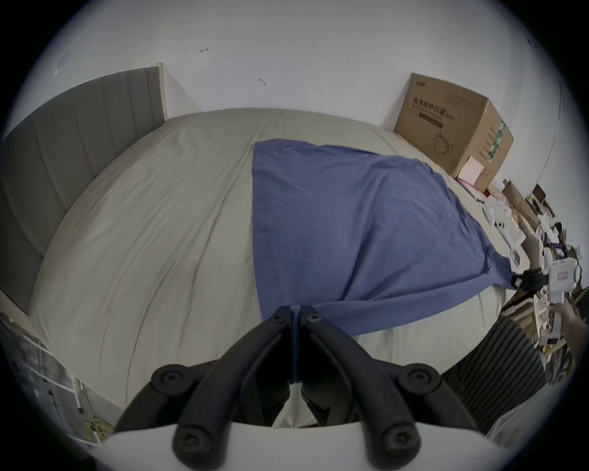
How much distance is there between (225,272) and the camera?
177 mm

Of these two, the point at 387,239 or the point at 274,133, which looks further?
the point at 274,133

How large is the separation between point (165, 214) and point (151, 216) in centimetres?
2.8

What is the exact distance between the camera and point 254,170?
31.4 cm

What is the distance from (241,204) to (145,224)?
0.16 meters

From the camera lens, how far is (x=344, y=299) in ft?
0.56

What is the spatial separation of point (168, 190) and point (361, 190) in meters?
0.36

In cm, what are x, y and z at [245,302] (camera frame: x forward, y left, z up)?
(15.9, 4.8, -6.5)

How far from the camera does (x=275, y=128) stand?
52.4 cm

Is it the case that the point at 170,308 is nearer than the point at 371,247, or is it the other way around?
the point at 170,308

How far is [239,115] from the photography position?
65.5 cm

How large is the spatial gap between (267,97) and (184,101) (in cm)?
49.2

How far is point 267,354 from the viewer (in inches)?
2.54

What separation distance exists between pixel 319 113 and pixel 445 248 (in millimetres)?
944

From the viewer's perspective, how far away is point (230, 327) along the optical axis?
5.52 inches

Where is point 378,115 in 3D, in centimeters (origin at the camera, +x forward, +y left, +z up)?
(89.9, -55.8, 81.0)

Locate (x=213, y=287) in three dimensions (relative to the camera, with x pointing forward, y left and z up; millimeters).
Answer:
(163, 84, -53)

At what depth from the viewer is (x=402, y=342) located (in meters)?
0.14

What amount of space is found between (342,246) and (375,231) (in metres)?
0.07

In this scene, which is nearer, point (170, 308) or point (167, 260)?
point (170, 308)

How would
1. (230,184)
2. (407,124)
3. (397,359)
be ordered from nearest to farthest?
(397,359) < (230,184) < (407,124)

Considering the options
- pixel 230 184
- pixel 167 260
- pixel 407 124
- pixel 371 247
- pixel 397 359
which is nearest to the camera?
pixel 397 359

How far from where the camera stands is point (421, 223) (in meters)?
0.28
